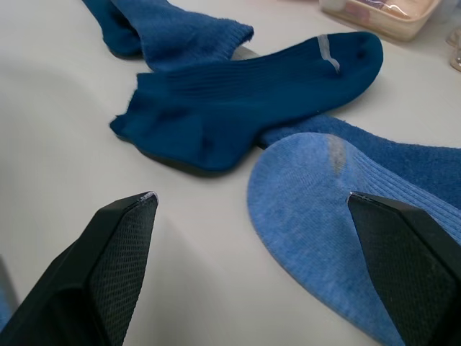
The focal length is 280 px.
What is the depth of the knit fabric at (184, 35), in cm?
21.3
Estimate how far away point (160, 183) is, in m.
0.142
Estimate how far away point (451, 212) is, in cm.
13.0
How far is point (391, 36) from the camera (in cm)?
29.3
